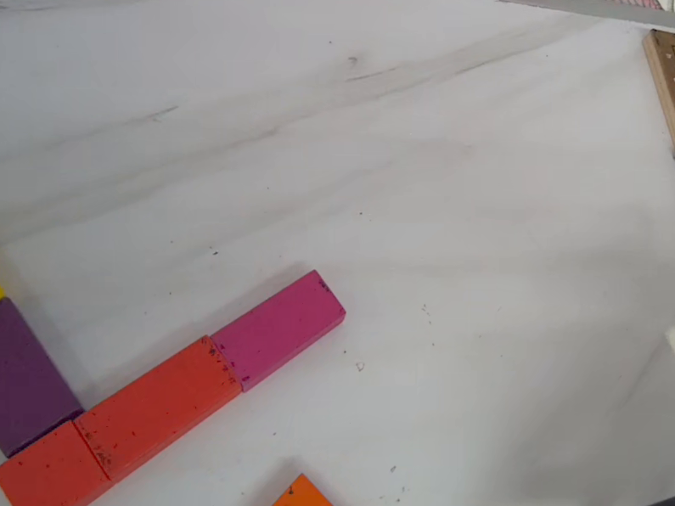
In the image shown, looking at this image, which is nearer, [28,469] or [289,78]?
[28,469]

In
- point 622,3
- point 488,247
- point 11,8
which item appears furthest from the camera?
point 622,3

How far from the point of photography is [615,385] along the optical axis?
1.070 feet

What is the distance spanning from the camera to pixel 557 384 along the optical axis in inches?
12.73

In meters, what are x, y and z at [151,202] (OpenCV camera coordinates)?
(-0.093, -0.026, 0.342)

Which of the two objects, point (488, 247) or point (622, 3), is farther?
point (622, 3)

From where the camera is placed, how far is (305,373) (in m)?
0.312

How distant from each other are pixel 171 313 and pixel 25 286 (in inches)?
2.47

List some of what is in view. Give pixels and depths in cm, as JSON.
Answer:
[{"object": "small red block", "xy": [49, 480], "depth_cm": 27.0}, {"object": "purple block", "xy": [5, 373], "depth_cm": 28.7}, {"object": "magenta block", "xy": [278, 328], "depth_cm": 30.5}, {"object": "longer red block", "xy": [159, 408], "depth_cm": 28.4}]

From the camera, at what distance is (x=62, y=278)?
320mm

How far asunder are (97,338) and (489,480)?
20.3cm

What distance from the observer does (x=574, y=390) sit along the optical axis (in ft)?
1.057

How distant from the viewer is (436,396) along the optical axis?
313 millimetres

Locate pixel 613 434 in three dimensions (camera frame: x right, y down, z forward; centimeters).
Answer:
(16.3, 10.2, 31.4)

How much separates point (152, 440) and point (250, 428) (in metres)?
0.042

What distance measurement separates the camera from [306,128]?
14.77 inches

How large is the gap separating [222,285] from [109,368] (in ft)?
0.195

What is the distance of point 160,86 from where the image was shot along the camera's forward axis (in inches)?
14.70
